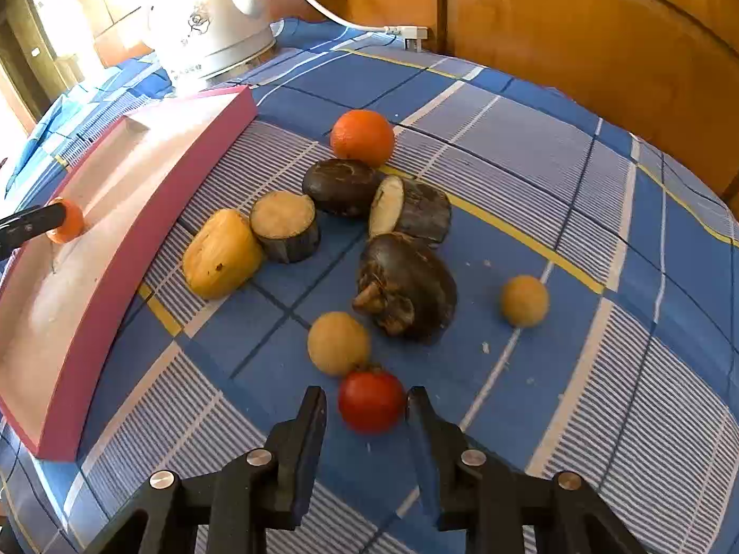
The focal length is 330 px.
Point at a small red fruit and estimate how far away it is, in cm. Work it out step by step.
Position in the image: (372, 400)
Endpoints: (369, 370), (374, 435)
Apparent span = √((374 - 369)² + (435 - 370)²) = 65 px
Real span ≈ 2.5 cm
Depth = focal length · real span / apparent span = 330 · 2.5 / 65 = 12.7 cm
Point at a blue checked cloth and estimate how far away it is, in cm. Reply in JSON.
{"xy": [610, 361], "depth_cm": 13.2}
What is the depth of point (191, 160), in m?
0.18
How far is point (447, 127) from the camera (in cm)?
21.3
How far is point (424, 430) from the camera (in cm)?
9.4
